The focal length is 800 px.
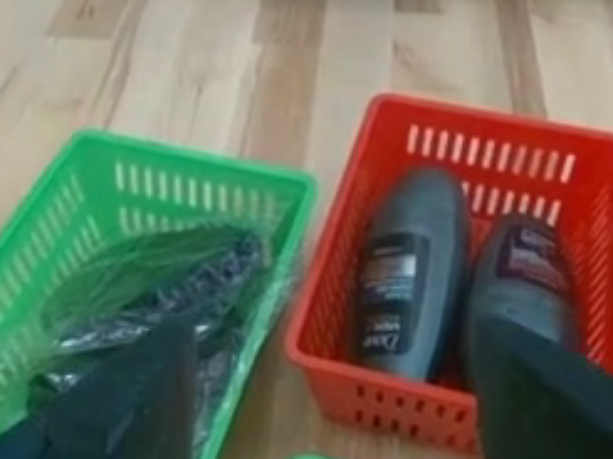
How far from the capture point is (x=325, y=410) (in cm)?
31.3

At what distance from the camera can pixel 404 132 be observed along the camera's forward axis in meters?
0.373

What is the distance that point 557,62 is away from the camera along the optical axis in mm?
488

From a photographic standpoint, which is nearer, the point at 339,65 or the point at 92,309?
the point at 92,309

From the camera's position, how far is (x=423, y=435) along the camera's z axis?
0.302 m

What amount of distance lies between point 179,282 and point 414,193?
11.3 centimetres

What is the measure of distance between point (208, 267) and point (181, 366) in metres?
0.211

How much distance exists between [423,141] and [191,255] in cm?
12.9

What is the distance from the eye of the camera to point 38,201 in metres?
0.325

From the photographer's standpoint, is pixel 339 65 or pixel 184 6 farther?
pixel 184 6

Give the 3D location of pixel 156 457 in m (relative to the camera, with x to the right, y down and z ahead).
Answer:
(-0.015, 0.023, 0.079)

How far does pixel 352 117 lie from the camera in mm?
451

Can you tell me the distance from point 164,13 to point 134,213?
8.05 inches

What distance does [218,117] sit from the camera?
0.450 metres

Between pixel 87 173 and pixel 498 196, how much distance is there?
190 millimetres

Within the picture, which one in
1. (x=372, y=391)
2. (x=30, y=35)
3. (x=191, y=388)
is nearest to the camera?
(x=191, y=388)

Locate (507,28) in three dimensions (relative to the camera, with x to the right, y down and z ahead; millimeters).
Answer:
(128, -129, 512)

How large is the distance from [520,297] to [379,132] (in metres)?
0.102

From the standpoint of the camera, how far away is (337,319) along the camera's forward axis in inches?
12.80

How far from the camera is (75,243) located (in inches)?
13.82

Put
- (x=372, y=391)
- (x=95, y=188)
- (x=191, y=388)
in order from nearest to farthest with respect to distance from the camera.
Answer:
(x=191, y=388), (x=372, y=391), (x=95, y=188)

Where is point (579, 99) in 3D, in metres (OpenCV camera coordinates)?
(0.156, -0.075, 0.463)

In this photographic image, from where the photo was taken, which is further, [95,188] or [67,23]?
[67,23]
